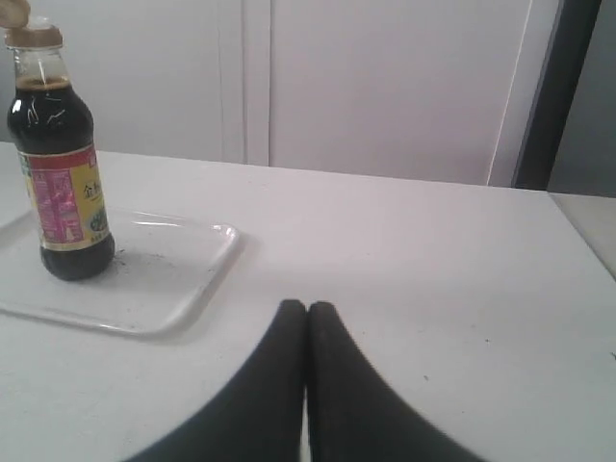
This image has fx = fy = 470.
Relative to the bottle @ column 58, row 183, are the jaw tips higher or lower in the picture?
lower
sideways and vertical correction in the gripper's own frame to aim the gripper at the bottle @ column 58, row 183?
left by 21.0 cm, down by 4.9 cm
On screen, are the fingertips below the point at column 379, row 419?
no
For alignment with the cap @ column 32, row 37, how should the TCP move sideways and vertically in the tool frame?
left by 20.7 cm, up by 6.9 cm
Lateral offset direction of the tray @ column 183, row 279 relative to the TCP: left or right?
left
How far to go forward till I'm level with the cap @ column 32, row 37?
~29.2 cm
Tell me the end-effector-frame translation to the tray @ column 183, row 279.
left by 11.7 cm, down by 15.5 cm, forward by 31.5 cm
